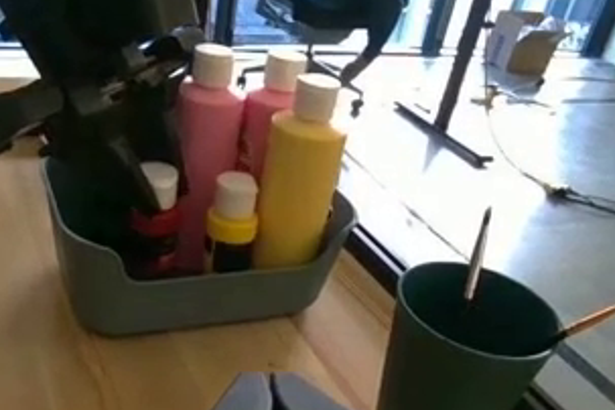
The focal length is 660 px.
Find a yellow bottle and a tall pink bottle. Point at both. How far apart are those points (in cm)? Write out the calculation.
Yellow bottle: at (309, 143), depth ≈ 40.8 cm
Tall pink bottle: at (210, 102), depth ≈ 42.4 cm
Gap in the image plane ≈ 6.9 cm
Depth gap = 42.4 − 40.8 = 1.6 cm
Distance = √(gap in the image plane² + depth gap²) = √(6.9² + 1.6²) = 7.1 cm
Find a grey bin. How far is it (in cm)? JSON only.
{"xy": [124, 305], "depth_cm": 41.5}
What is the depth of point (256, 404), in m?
0.090
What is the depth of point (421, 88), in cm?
364.7
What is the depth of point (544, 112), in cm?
378.9
